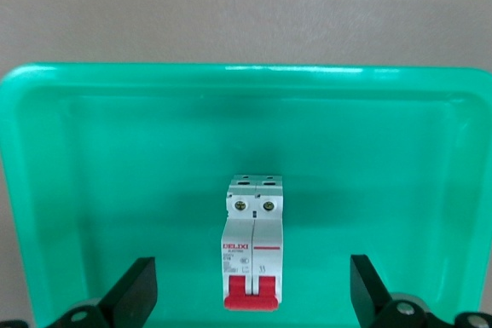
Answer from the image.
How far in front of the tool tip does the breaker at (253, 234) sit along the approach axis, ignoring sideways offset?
That'd be 29 mm.
